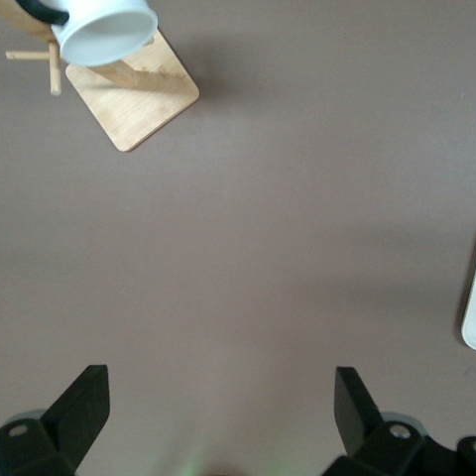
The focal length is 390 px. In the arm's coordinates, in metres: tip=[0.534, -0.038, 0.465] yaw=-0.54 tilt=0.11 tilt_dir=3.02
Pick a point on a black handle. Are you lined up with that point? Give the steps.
Black handle: at (55, 19)
Where the gripper would land: (267, 242)
Offset right in the picture ≈ -0.148 m
Offset up in the picture ≈ 0.219 m
Picture right, in the arm's axes = (cos(yaw), sin(yaw)) = (cos(-0.54), sin(-0.54)) = (0.858, -0.514)
Picture up, in the arm's axes = (-sin(yaw), cos(yaw)) = (0.514, 0.858)
Move = offset right * picture right + offset up * picture up = -0.148 * (0.858, -0.514) + 0.219 * (0.514, 0.858) = (-0.014, 0.264) m
Goal = tip + move = (0.534, -0.038) + (-0.014, 0.264) = (0.520, 0.226) m
Distance to move = sqrt((-0.014)^2 + 0.264^2) = 0.264 m
Lined up (within 0.02 m)? 0.264 >= 0.02, so no
